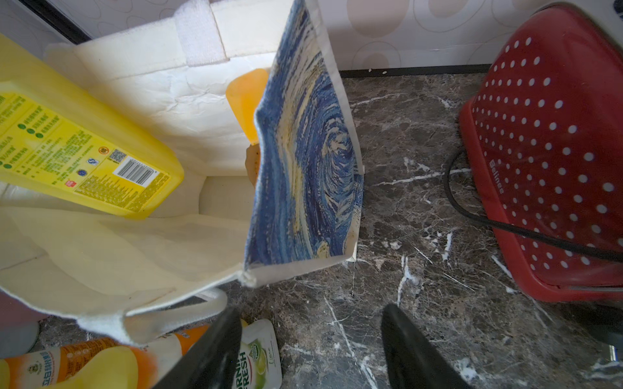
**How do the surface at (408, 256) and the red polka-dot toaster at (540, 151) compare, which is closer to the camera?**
The red polka-dot toaster at (540, 151) is closer.

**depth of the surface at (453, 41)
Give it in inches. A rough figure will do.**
It's 16 in away.

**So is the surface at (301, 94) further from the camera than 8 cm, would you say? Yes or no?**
Yes

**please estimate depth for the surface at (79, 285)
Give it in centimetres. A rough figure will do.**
Estimated at 18 cm.

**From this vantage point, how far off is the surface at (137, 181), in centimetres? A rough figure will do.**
Around 28 cm.

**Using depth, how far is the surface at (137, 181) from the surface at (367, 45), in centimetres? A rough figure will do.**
About 46 cm.

